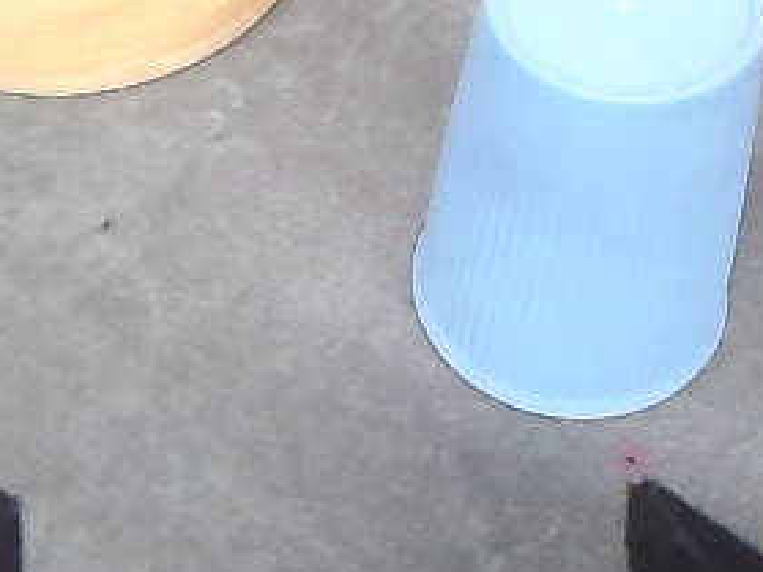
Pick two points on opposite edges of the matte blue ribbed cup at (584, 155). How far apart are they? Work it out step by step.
Actual size ≈ 6.6 cm
Endpoints: (451, 122), (742, 195)
Apparent size = √((742 − 451)² + (195 − 122)²) = 300 px
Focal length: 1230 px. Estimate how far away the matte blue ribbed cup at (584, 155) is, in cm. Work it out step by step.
Depth = focal length × actual size / apparent size = 1230 × 6.6 / 300 = 27.1 cm
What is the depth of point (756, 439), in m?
0.31
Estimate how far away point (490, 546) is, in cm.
29.5
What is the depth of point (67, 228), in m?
0.36
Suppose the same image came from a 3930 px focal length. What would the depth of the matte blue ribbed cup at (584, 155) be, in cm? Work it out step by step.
Depth = focal length × actual size / apparent size = 3930 × 6.6 / 300 = 86.5 cm
